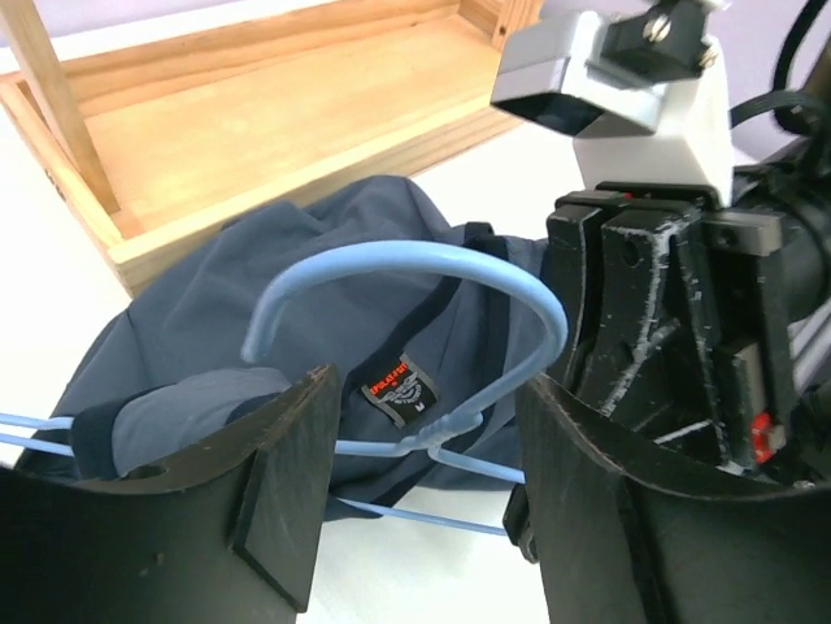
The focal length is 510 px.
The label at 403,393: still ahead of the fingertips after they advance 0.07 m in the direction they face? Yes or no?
yes
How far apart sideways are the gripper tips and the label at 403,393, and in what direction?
0.014 m left
